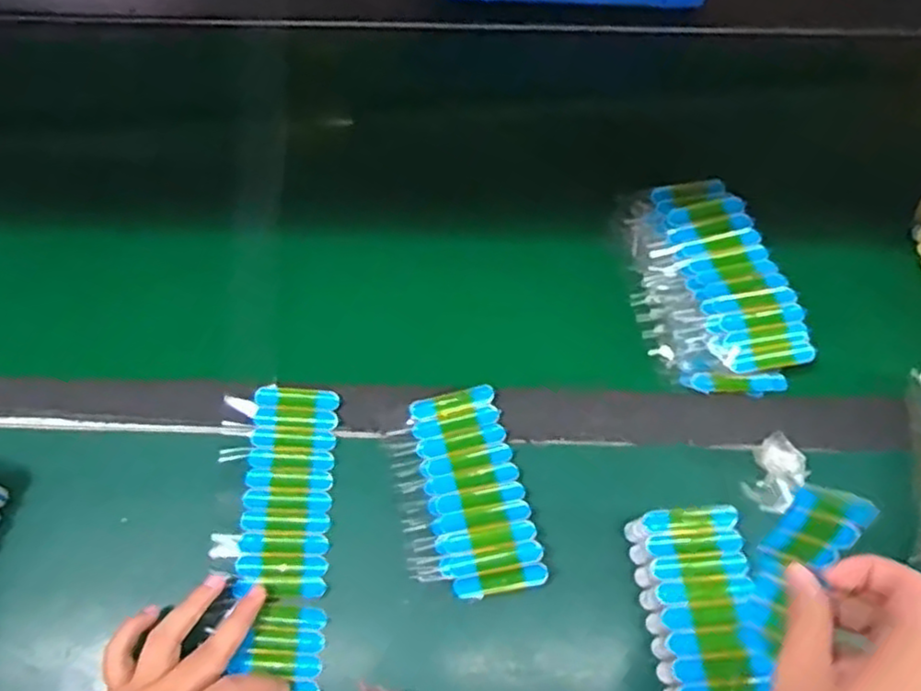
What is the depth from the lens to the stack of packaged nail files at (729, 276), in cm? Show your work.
Edge pixels: (687, 182), (747, 395)
True size across the view ≈ 17.6 cm
Size in pixels = sqrt((747 - 687)^2 + (395 - 182)^2) = 221 px
Focal length ≈ 710 px
Distance = focal length * true size / size in pixels = 710 * 17.6 / 221 = 56.5 cm
